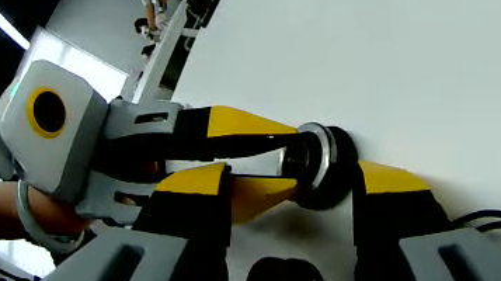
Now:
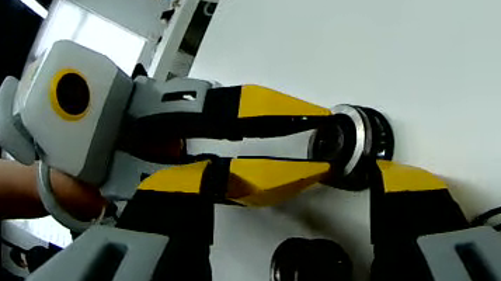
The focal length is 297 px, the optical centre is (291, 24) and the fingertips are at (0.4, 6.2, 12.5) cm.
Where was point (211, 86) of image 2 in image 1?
[182, 108]
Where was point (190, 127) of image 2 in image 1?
[162, 148]
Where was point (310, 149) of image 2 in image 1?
[280, 166]
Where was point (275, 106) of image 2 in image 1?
[243, 125]
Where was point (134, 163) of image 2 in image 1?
[108, 183]
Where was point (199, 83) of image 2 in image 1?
[171, 105]
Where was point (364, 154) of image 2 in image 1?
[330, 168]
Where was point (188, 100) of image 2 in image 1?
[160, 121]
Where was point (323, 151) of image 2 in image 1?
[291, 168]
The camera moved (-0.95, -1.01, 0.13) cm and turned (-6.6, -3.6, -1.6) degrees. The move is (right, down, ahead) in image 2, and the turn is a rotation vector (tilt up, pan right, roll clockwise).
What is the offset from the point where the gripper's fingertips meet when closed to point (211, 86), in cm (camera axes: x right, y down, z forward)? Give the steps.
In image 1: (182, 108)
Lens distortion: too large to triangulate
Depth by eye ≈ 16.5 cm
Right of the camera ≈ -4.7 cm
Down from the camera ≈ 3.6 cm
Offset = (right, down, depth) − fingertips = (-4.7, 3.6, 16.5) − (0.4, 6.2, 12.5) = (-5.1, -2.6, 4.0) cm
Between the fingers? no
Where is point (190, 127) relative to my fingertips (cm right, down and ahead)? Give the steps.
In image 1: (162, 148)
Lens distortion: too large to triangulate
Depth by eye ≈ 15.5 cm
Right of the camera ≈ -5.8 cm
Down from the camera ≈ 5.8 cm
Offset = (right, down, depth) − fingertips = (-5.8, 5.8, 15.5) − (0.4, 6.2, 12.5) = (-6.2, -0.4, 3.0) cm
Between the fingers? no
